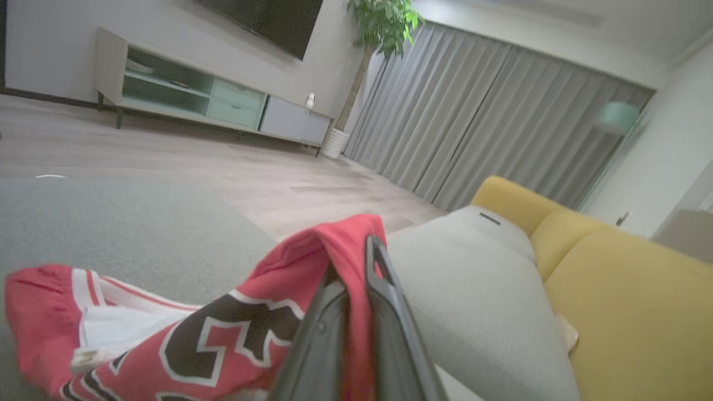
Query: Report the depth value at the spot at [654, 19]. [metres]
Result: ~2.11 meters
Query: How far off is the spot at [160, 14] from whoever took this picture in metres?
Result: ~1.72 meters
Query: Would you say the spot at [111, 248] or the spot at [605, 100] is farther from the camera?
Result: the spot at [605, 100]
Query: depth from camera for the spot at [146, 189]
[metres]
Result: ~0.49 meters
